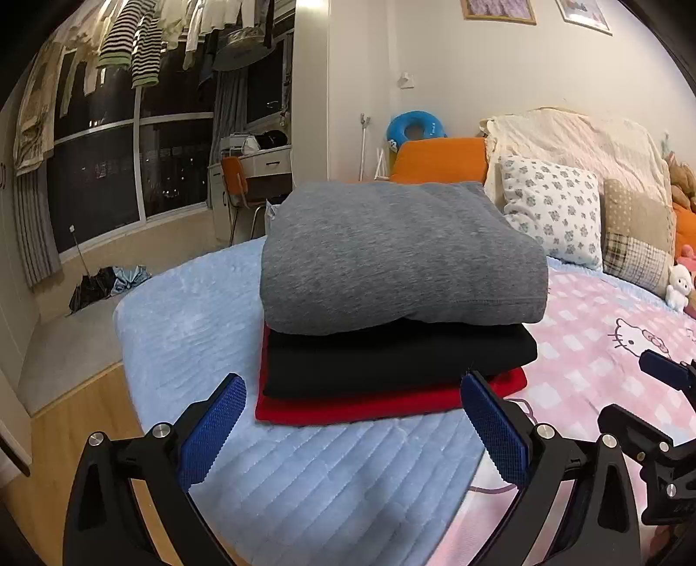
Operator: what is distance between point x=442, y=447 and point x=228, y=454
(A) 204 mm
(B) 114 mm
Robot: A
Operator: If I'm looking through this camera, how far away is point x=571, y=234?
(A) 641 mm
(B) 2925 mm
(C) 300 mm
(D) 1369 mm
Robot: A
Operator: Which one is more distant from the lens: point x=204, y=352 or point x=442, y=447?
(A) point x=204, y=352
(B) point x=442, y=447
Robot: A
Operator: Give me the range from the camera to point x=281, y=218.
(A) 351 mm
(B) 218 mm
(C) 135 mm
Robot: B
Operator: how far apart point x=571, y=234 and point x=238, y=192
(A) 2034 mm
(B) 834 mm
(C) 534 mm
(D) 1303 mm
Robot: A
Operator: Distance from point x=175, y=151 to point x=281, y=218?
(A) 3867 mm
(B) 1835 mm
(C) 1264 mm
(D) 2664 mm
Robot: D
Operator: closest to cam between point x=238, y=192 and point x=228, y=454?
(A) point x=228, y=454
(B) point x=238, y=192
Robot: A
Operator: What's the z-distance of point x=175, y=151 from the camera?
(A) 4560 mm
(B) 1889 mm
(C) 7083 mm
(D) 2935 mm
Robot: B
